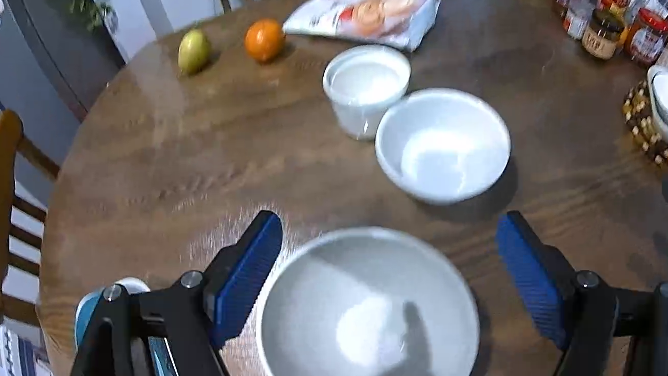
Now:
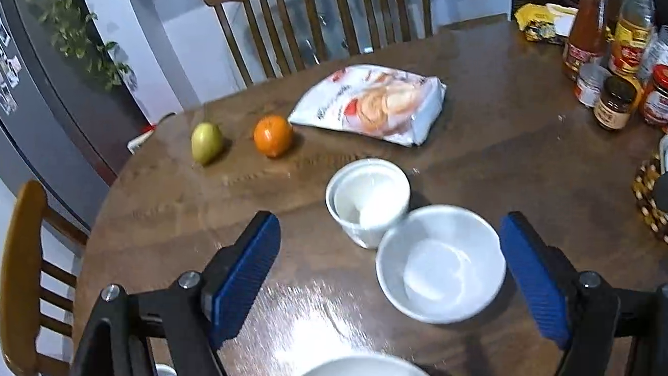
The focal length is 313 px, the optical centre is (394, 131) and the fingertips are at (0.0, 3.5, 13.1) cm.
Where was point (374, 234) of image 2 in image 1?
[371, 116]
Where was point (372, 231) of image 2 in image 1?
[370, 111]
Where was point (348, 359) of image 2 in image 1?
[344, 242]
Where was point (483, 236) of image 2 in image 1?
[482, 120]
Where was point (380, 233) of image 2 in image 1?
[379, 113]
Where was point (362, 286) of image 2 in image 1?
[355, 175]
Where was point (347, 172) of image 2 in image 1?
[344, 59]
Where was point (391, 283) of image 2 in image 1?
[390, 158]
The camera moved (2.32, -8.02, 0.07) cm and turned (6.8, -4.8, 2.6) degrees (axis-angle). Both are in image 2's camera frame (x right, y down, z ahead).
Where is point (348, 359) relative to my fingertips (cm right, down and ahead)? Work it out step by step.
In image 1: (344, 242)
Lens distortion: too large to triangulate
Depth ≈ 19.9 cm
Right of the camera ≈ -3.6 cm
Down from the camera ≈ 18.1 cm
Offset = (right, down, depth) − fingertips = (-3.6, 18.1, 19.9) − (0.0, 3.5, 13.1) = (-3.6, 14.6, 6.8) cm
Between the fingers? no
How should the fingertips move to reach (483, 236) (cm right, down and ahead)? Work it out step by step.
In image 1: (482, 120)
Lens distortion: too large to triangulate
Depth ≈ 28.3 cm
Right of the camera ≈ 8.6 cm
Down from the camera ≈ 10.2 cm
Offset = (right, down, depth) − fingertips = (8.6, 10.2, 28.3) − (0.0, 3.5, 13.1) = (8.6, 6.7, 15.2) cm
Between the fingers? no
